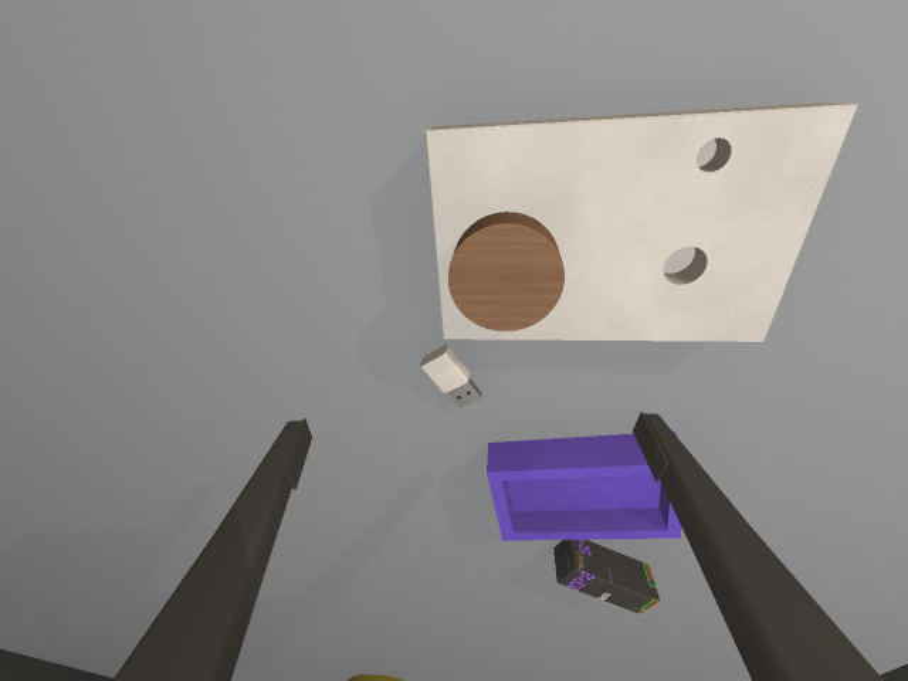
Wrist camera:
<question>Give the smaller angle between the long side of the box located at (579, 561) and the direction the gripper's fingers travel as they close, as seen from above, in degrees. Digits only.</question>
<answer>25</answer>
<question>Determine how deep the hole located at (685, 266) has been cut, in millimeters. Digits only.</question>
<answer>10</answer>
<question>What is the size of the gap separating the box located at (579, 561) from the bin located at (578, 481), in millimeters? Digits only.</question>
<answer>23</answer>
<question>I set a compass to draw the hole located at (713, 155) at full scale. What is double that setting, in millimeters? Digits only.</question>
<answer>9</answer>
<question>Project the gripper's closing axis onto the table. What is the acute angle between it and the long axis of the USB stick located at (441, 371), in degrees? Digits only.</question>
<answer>55</answer>
